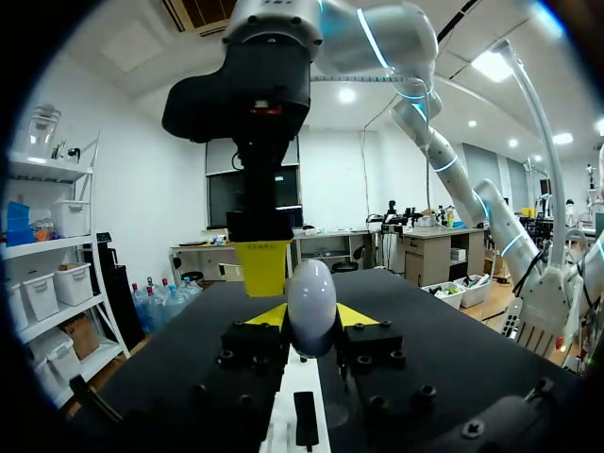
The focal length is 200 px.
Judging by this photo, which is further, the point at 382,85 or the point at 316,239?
the point at 316,239

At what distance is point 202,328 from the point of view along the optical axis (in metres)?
0.354

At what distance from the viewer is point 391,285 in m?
0.559

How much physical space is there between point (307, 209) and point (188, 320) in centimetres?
263.8

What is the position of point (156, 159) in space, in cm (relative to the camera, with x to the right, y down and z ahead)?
(-201.9, -93.2, 188.1)

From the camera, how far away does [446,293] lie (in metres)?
1.337

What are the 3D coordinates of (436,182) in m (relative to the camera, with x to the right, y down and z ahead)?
(2.189, -0.837, 2.908)

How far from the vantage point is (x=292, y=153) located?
2938 millimetres

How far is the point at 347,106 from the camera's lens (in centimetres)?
228.5

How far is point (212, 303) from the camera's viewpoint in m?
0.498

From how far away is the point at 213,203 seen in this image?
300.7 cm

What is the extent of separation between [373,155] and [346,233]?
151.6 cm

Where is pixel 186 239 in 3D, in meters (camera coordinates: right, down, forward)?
(-1.931, 0.135, 2.644)

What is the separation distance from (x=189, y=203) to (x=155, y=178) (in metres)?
0.895

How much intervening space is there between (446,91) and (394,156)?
1.448m

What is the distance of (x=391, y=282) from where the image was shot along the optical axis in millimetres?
584

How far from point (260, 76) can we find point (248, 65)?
1.5cm

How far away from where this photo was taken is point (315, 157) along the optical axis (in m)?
2.956

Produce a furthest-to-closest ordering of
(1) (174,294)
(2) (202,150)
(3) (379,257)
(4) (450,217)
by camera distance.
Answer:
(2) (202,150)
(3) (379,257)
(4) (450,217)
(1) (174,294)

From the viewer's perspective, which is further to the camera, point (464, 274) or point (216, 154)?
point (216, 154)

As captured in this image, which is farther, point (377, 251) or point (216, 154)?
point (216, 154)

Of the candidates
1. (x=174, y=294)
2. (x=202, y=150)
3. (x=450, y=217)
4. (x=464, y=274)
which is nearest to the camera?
(x=174, y=294)

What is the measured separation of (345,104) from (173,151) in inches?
100.52
